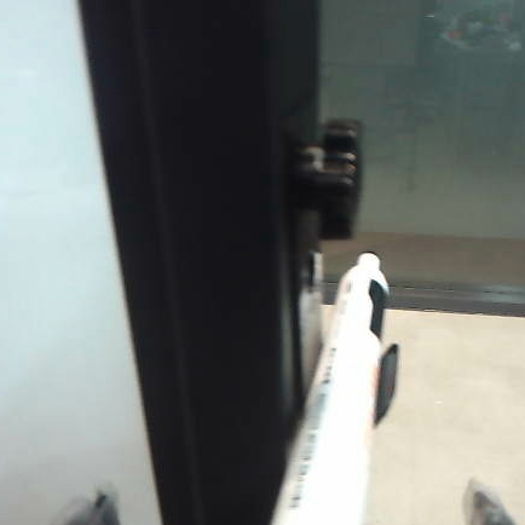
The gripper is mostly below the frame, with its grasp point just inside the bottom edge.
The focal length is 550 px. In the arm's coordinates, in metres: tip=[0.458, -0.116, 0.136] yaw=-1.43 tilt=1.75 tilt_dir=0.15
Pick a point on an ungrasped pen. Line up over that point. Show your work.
Ungrasped pen: pixel (338, 413)
Spot straight below the gripper: (292, 502)
Gap right in the picture ≈ 0.008 m
Gap up in the picture ≈ 0.019 m
Picture right, in the arm's axes = (cos(yaw), sin(yaw)) = (cos(-1.43), sin(-1.43)) = (0.140, -0.990)
Picture up, in the arm's axes = (-sin(yaw), cos(yaw)) = (0.990, 0.140)
Move = gap right * picture right + gap up * picture up = 0.008 * (0.140, -0.990) + 0.019 * (0.990, 0.140) = (0.020, -0.005) m
Goal = tip + move = (0.458, -0.116) + (0.020, -0.005) = (0.478, -0.121) m
Distance to move = sqrt(0.020^2 + (-0.005)^2) = 0.021 m
Lined up before the move (within 0.02 m)? 0.021 >= 0.02, so no
